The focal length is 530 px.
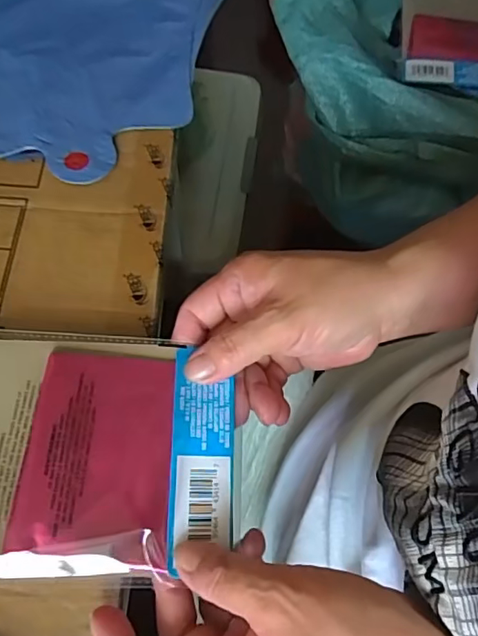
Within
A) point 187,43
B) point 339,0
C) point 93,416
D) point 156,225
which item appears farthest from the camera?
point 339,0

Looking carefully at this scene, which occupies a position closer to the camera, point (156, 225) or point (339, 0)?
point (156, 225)

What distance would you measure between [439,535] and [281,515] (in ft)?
0.70

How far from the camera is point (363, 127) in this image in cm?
56.4

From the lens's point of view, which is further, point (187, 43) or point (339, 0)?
point (339, 0)

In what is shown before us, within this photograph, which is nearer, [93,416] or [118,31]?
[93,416]

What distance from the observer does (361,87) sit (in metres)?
0.54

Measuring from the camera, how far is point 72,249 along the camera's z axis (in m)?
0.32

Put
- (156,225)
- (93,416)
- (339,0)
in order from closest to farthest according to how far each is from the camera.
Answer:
(93,416) → (156,225) → (339,0)

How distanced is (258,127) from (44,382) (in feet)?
2.58

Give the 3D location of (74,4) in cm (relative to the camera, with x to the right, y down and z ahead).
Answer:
(-12.6, -24.0, 43.7)

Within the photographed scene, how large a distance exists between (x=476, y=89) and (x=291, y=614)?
1.893 ft

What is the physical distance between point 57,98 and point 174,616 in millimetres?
333

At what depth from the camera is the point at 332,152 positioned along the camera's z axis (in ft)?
1.88

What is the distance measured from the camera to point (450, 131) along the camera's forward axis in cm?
51.4

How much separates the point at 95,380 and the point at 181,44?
282mm

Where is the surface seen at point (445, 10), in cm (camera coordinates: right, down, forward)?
(24.5, -35.8, 64.6)

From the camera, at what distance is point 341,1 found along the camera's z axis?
57.8 cm

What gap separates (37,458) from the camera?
23.9cm

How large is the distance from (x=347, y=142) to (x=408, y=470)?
0.40 m

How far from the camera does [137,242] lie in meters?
0.33

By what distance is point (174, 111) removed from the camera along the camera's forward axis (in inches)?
15.03

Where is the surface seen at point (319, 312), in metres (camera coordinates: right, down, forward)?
(0.039, -0.001, 0.252)
